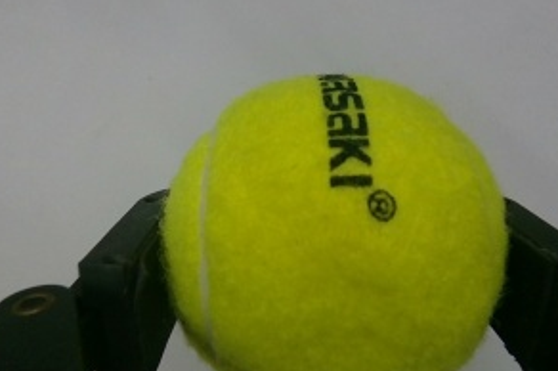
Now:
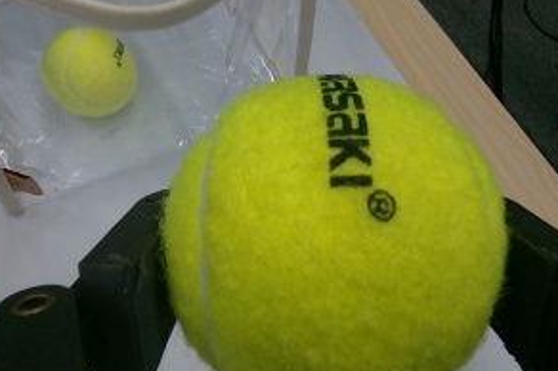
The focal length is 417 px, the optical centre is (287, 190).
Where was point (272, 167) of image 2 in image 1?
moved
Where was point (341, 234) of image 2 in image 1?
moved
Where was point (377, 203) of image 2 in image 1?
moved
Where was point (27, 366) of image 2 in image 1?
on the gripper
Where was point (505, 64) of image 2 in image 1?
out of view
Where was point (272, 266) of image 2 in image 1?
moved
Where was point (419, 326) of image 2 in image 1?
moved
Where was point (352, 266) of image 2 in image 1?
moved
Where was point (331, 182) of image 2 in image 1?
moved
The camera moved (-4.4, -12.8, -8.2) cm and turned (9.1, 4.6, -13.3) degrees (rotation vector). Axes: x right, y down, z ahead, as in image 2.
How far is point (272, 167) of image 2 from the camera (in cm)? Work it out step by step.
Same point in image 1: it moved, so can't triangulate
Depth by eye ≈ 6.5 cm
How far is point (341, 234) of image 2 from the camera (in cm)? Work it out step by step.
Same point in image 1: it moved, so can't triangulate
Depth by eye ≈ 6.1 cm
